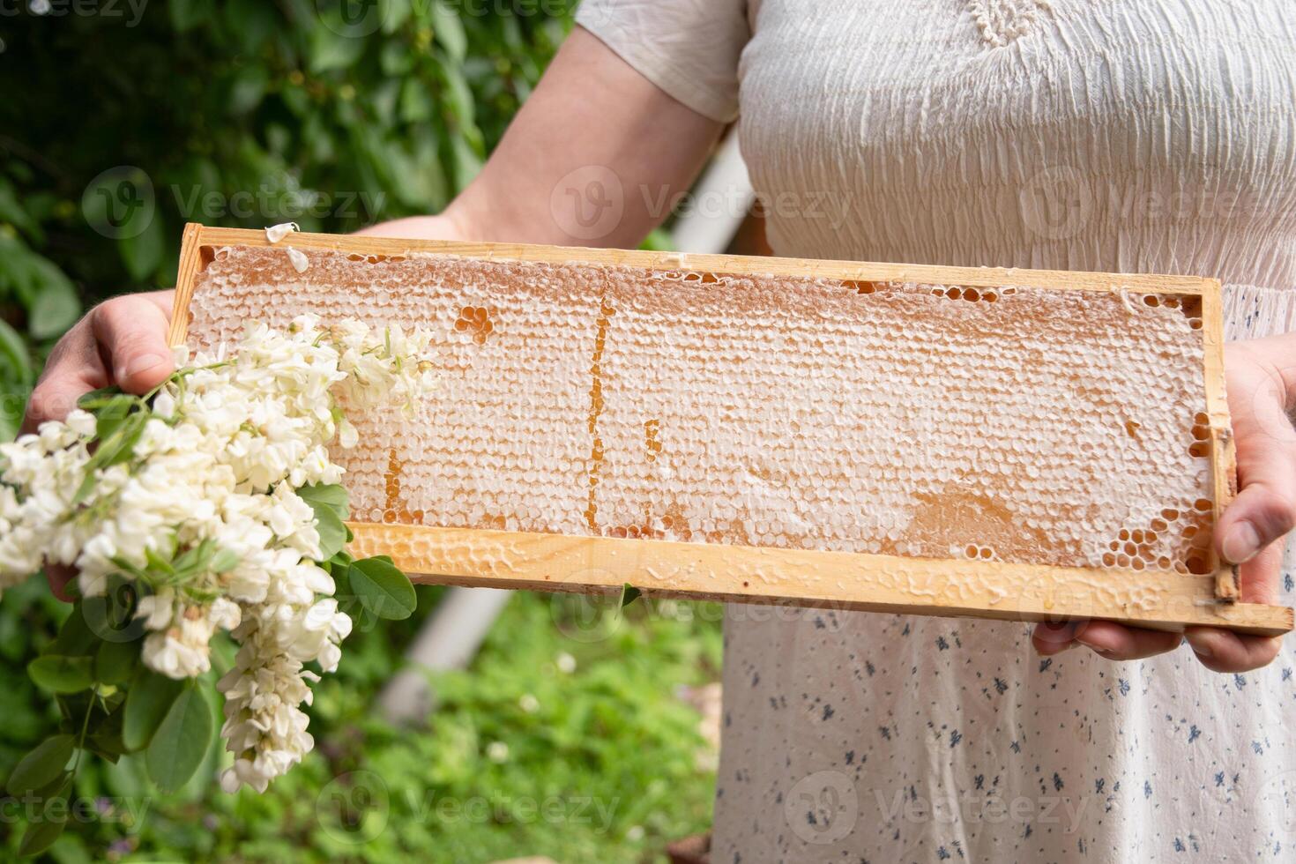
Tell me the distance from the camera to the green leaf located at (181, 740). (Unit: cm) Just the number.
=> 51.6
